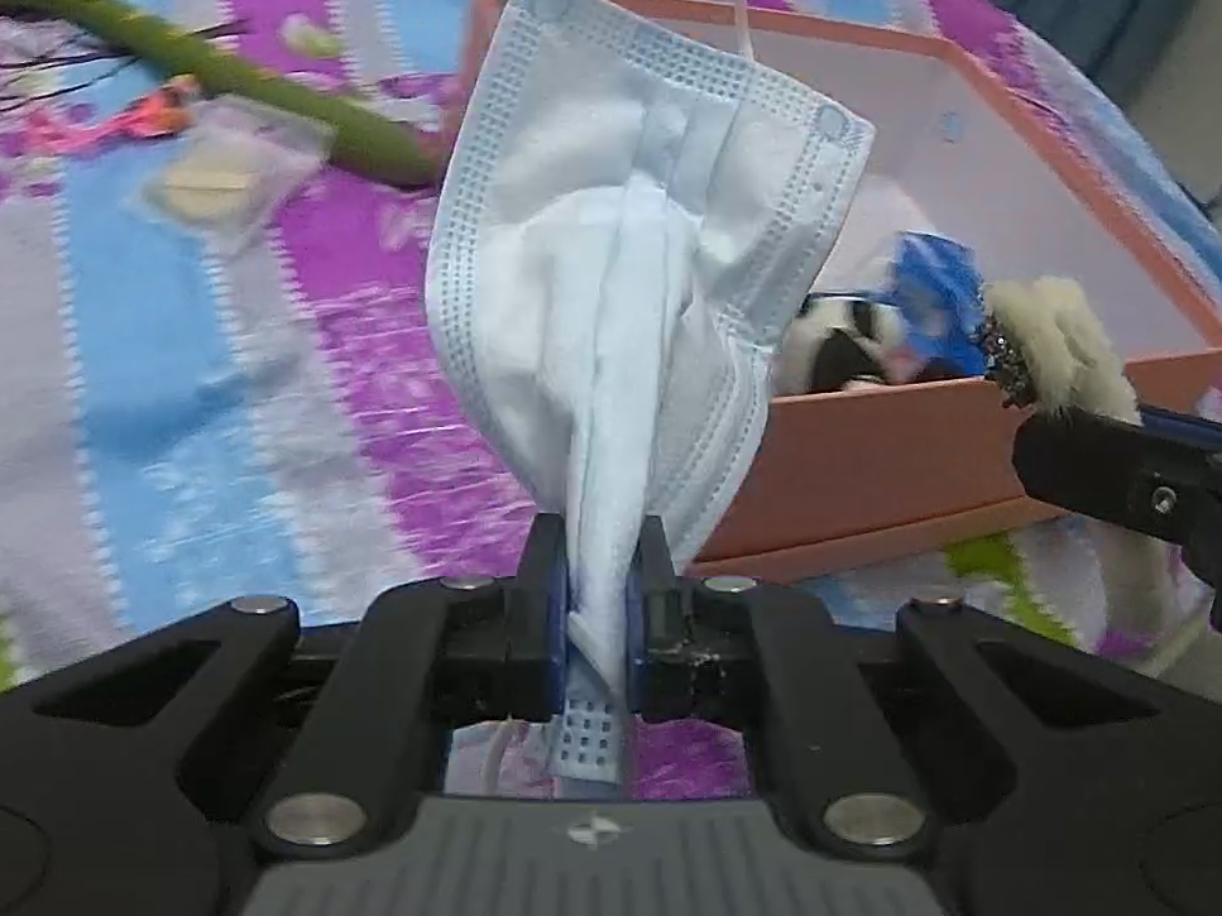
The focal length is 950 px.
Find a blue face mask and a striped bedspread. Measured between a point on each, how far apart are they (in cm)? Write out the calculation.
Blue face mask: at (640, 234), depth ≈ 19.1 cm
Striped bedspread: at (96, 385), depth ≈ 37.7 cm
Gap across the image ≈ 23.5 cm
Depth gap = 37.7 - 19.1 = 18.6 cm
Distance = sqrt(gap across the image^2 + depth gap^2) = sqrt(23.5^2 + 18.6^2) = 30.0 cm
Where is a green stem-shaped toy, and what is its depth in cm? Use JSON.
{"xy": [185, 57], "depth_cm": 54.0}
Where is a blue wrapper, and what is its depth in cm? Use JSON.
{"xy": [937, 272], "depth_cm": 50.2}
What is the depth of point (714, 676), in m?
0.099
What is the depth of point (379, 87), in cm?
58.8
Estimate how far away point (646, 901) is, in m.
0.052
